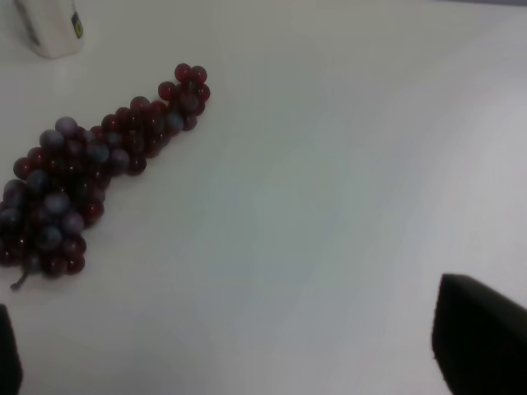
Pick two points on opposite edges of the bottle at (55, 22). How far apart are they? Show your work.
Actual size ~ 5.4 cm
Opposite edges: (27, 32), (79, 15)
Size in the image = sqrt((79 - 27)**2 + (32 - 15)**2) = 55 px
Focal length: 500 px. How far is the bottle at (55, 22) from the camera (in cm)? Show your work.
Depth = focal length * actual size / size in the image = 500 * 5.4 / 55 = 49.1 cm
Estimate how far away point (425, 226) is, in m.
0.425
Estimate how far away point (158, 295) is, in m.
0.387
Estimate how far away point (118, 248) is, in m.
0.411
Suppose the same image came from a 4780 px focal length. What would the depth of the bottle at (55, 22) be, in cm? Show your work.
Depth = focal length * actual size / size in the image = 4780 * 5.4 / 55 = 469.3 cm
